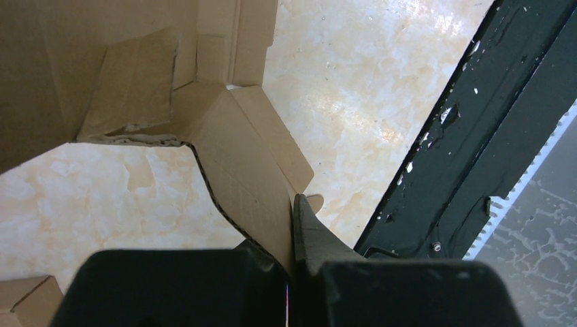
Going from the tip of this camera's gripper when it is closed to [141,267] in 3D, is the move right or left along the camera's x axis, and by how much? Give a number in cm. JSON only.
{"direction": "left", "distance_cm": 1.7}

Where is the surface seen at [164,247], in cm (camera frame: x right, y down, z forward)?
(-14.4, 9.3, 32.6)

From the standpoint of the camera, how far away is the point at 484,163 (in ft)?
0.985

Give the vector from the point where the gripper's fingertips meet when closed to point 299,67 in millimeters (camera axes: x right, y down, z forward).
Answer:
(6, -109, 125)

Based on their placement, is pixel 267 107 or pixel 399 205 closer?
pixel 267 107

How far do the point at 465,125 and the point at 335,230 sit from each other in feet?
0.563

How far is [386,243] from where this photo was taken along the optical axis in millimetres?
330

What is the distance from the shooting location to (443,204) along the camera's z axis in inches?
12.39

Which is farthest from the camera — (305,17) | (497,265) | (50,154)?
(497,265)

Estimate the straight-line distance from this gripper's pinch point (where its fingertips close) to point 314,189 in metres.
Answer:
0.163

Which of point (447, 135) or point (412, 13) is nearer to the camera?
point (412, 13)

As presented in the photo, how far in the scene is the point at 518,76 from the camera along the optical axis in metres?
0.279

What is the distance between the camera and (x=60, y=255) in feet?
1.067

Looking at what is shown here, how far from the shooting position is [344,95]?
283mm

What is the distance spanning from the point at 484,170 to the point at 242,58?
26.7 centimetres

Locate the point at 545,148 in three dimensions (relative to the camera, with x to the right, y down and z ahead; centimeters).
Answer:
(25.7, -1.6, 29.6)

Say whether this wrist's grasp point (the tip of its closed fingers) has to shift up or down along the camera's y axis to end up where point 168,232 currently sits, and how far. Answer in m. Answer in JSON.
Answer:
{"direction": "down", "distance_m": 0.056}

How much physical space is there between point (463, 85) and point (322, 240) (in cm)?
26.5

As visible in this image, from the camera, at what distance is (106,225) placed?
0.316m

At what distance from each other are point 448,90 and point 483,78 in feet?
0.111

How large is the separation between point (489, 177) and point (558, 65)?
0.392 ft

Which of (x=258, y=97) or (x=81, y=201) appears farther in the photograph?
(x=81, y=201)

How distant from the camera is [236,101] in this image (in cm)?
26.1

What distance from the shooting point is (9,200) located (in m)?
0.305

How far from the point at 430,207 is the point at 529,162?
108mm

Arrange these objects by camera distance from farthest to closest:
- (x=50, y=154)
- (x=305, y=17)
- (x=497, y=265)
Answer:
(x=497, y=265)
(x=50, y=154)
(x=305, y=17)

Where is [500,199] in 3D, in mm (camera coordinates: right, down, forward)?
(222, 38, 312)
